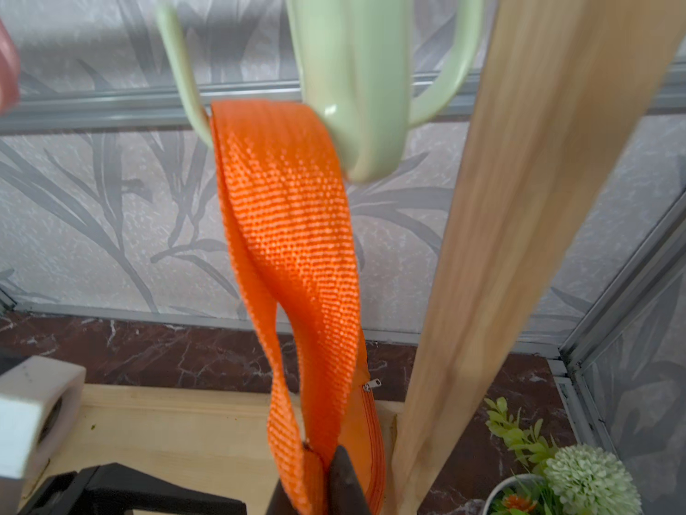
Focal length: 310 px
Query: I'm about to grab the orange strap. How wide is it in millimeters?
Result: 24mm
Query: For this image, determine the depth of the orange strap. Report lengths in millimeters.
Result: 67mm
